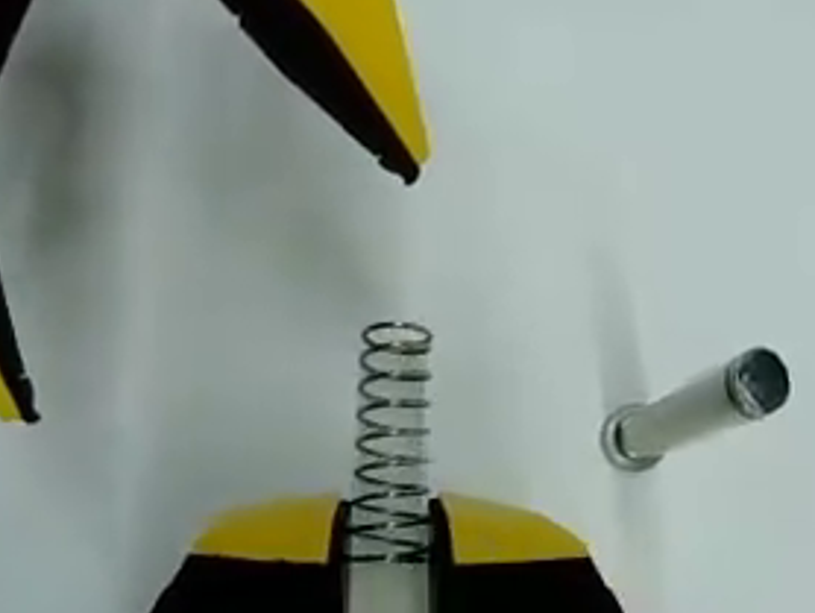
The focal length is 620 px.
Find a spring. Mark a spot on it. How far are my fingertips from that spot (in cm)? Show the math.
Where the fingertips would meet: pixel (384, 515), depth ≈ 12.5 cm
Spring: pixel (391, 388), depth ≈ 14.4 cm
Forward = object depth - fingertip depth = 14.4 - 12.5 = 1.9 cm
Right of the fingertips ≈ 0.2 cm
Down from the fingertips ≈ -2.5 cm
Straight-line distance = √(forward² + right² + down²) = √(1.9² + 0.2² + (-2.5)²) = 3.1 cm
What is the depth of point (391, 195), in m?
0.17
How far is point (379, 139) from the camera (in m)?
0.11
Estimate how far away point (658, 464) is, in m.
0.13
